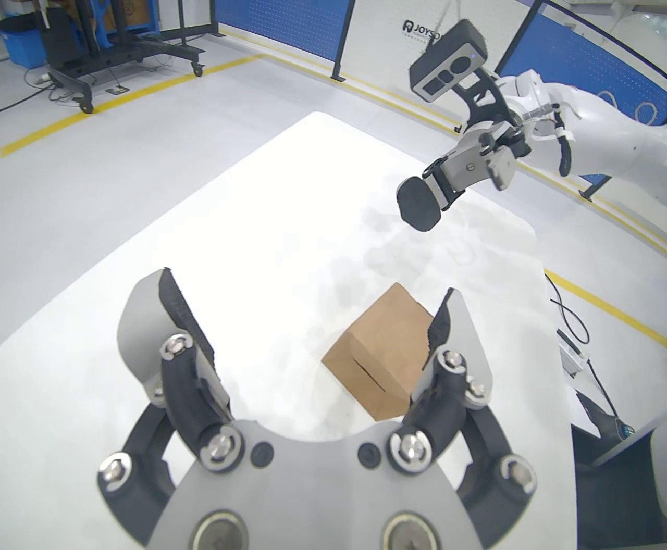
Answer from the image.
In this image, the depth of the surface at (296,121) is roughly 6 feet.
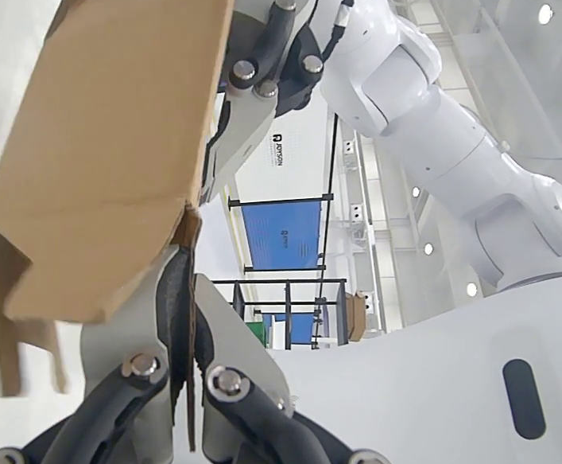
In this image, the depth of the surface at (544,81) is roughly 16 feet.
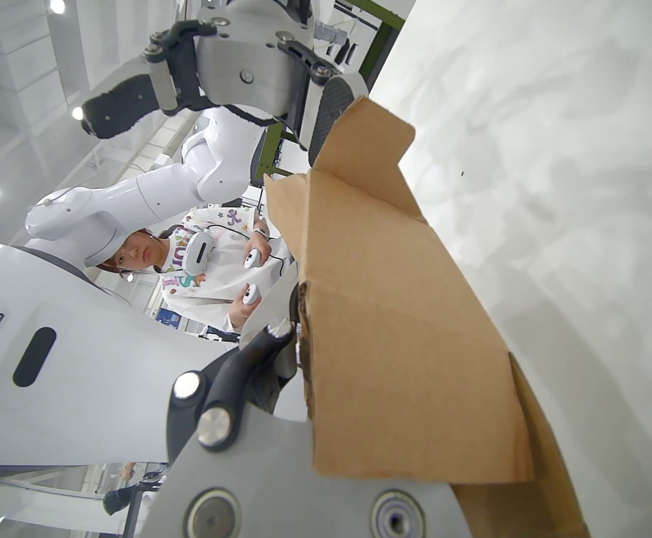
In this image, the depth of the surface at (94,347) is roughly 1 foot.
